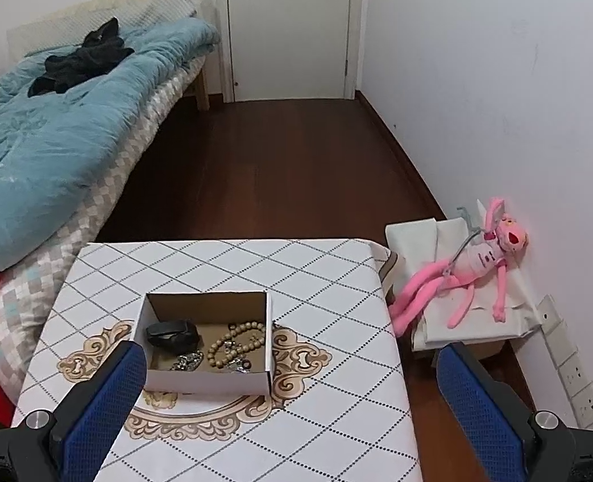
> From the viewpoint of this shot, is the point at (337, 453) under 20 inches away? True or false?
True.
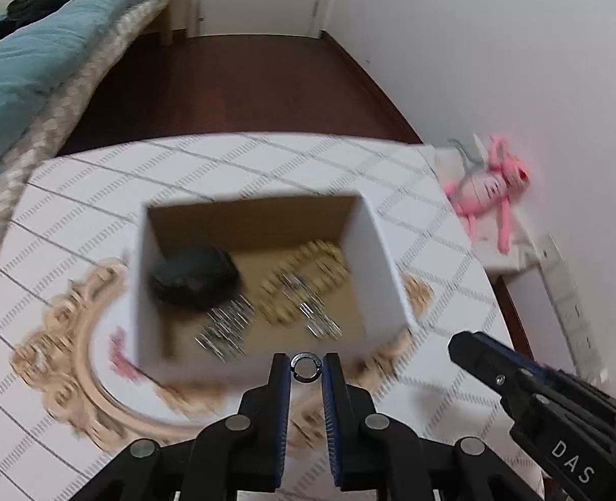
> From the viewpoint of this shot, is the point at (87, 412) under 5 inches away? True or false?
False.
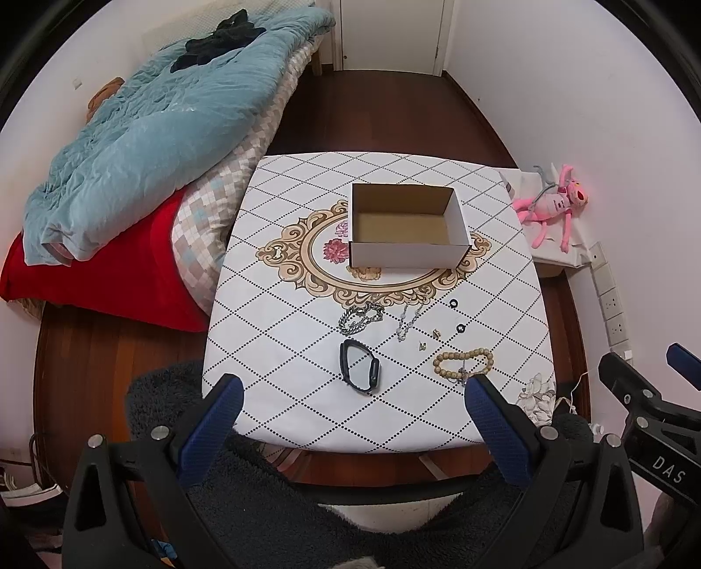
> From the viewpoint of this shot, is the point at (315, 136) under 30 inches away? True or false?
False.
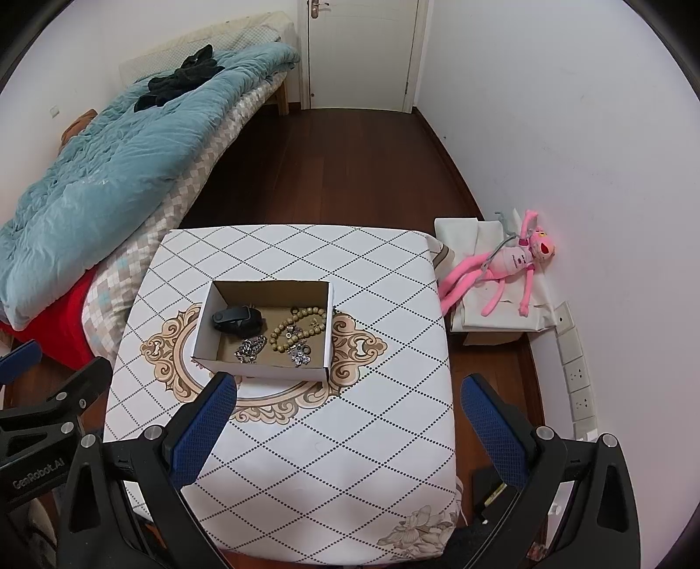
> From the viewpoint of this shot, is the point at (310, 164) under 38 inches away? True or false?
False.
